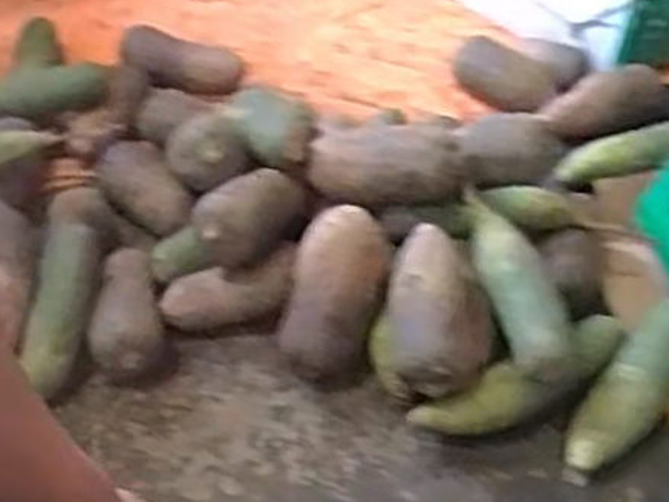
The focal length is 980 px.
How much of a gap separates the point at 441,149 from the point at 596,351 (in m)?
0.226

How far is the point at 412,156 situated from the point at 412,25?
43.1 centimetres

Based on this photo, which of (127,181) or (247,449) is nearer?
(247,449)

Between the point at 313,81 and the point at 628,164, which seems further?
the point at 313,81

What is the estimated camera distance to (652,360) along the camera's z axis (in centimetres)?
86.2

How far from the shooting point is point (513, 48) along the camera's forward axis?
1218 millimetres

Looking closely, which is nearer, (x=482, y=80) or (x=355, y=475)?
(x=355, y=475)

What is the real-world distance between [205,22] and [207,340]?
1.710ft

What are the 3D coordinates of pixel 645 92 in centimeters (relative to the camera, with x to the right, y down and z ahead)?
(34.5, -17.6, 111.5)

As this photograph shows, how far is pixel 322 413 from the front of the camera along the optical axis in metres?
0.879

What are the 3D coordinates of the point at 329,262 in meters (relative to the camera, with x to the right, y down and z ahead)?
(-0.004, 0.010, 0.875)

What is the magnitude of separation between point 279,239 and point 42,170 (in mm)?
334

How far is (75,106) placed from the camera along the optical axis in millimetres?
1039

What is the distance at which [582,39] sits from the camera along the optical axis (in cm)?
118.1

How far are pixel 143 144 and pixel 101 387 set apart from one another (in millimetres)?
300

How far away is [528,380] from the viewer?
83.2 cm

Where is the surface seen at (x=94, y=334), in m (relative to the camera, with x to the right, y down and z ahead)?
(-0.218, 0.076, 0.877)

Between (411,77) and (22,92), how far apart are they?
0.466 m

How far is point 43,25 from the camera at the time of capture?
1159 millimetres

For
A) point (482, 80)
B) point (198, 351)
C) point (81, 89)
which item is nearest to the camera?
point (198, 351)

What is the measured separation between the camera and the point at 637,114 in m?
1.111

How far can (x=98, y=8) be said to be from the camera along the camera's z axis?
4.200 ft

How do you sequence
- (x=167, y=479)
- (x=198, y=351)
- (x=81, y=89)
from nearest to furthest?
(x=167, y=479)
(x=198, y=351)
(x=81, y=89)
